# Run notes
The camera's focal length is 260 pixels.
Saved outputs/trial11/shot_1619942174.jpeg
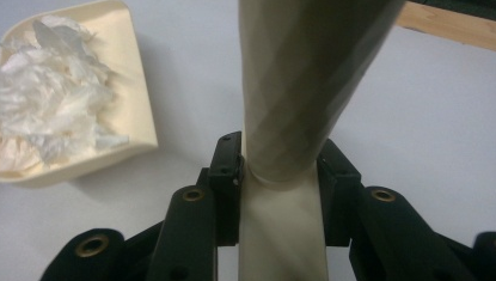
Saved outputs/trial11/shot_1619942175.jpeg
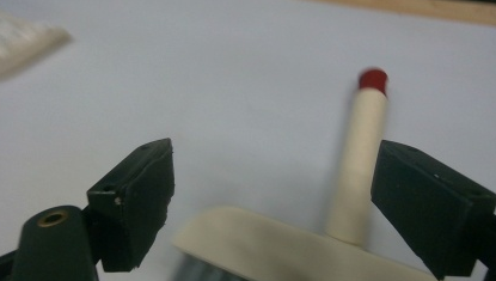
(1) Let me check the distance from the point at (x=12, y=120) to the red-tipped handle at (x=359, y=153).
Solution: About 0.296 meters apart.
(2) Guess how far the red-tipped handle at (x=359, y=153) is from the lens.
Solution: That's 0.185 meters.
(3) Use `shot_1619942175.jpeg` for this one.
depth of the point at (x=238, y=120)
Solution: Approximately 0.213 meters.
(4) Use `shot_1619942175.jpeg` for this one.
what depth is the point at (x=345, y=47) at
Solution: Close to 0.268 meters.
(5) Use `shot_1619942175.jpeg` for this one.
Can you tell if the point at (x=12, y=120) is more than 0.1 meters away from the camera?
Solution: yes
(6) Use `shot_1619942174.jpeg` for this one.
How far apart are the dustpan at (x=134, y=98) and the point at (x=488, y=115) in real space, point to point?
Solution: My estimate is 0.316 meters.
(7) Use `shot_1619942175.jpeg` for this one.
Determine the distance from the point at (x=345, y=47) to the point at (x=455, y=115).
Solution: My estimate is 0.118 meters.
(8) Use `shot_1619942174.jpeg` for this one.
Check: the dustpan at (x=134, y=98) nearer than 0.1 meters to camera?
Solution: no
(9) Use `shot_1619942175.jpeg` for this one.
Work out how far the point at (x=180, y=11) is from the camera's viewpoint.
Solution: It's roughly 0.343 meters from the lens.
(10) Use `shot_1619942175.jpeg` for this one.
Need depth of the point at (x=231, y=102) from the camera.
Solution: Somewhere near 0.227 meters.
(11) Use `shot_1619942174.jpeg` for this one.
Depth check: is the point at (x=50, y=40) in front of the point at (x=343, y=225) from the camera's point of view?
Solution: no
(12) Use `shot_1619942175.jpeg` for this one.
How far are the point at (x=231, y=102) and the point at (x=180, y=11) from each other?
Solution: I get 0.195 meters.
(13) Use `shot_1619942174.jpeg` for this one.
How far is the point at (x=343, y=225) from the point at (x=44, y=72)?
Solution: approx 0.216 meters
